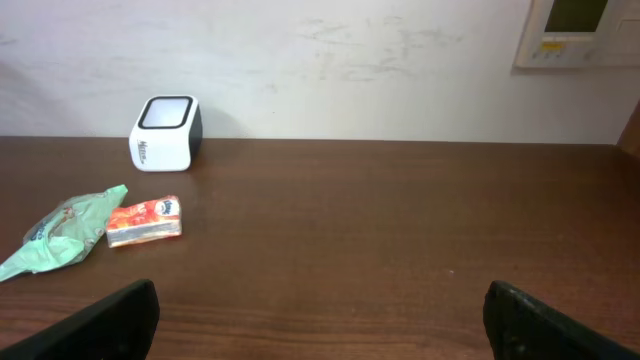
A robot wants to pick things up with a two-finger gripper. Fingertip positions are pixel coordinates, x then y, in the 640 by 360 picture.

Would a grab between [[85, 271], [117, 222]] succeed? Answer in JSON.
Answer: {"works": false, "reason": "blocked"}

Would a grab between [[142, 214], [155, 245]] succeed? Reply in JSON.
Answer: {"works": true}

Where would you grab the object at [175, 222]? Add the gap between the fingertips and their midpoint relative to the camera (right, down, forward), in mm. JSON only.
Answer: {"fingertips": [[105, 237], [190, 223]], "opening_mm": 90, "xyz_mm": [-194, 60, 373]}

